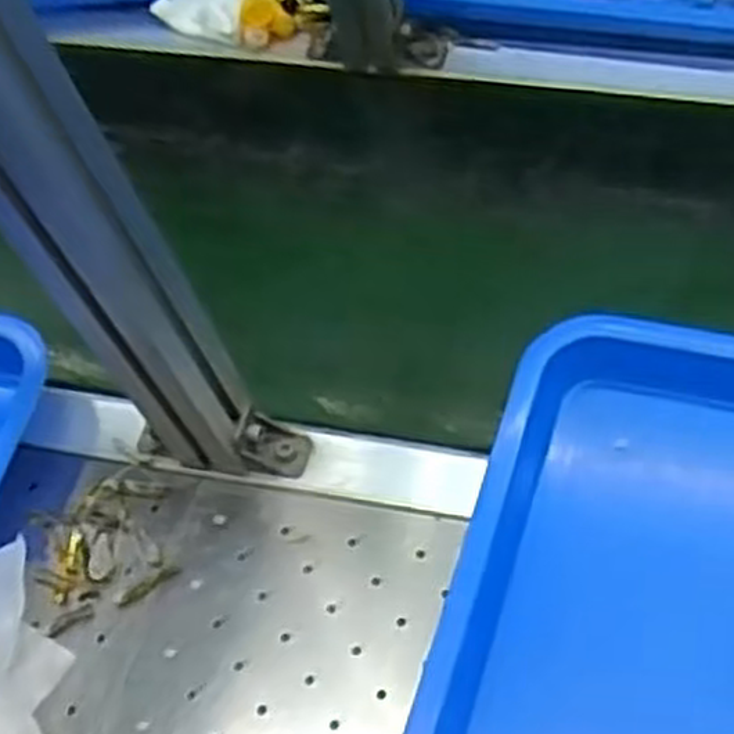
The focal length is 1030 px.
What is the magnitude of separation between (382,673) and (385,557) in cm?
6.5

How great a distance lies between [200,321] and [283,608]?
0.158 meters

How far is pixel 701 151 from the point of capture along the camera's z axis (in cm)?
68.6

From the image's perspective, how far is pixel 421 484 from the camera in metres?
0.589

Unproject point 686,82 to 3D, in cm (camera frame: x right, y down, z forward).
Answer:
(22.1, -19.6, 71.1)

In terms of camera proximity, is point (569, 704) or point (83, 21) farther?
point (83, 21)

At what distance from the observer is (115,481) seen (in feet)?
2.030

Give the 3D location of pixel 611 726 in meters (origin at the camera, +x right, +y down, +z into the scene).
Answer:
(0.119, 0.177, 0.483)

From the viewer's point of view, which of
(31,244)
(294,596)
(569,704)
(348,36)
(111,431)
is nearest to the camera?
(31,244)

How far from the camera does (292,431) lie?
61.4cm

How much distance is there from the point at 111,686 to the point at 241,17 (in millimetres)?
489

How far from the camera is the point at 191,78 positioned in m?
0.823

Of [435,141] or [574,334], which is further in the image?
[435,141]

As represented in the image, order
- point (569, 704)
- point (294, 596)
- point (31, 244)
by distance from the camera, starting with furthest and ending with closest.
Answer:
point (294, 596) > point (569, 704) > point (31, 244)

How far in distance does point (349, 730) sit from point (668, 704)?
161mm

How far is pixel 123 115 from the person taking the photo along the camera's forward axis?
2.651ft

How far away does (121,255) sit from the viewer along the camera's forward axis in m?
0.478

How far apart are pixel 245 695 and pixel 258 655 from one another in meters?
0.022

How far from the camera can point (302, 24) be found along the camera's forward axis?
0.813 meters

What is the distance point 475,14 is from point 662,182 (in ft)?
0.674

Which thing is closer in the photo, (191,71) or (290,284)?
(290,284)

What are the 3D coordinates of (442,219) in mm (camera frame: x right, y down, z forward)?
(52, -97, 700)

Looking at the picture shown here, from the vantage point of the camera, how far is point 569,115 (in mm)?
720
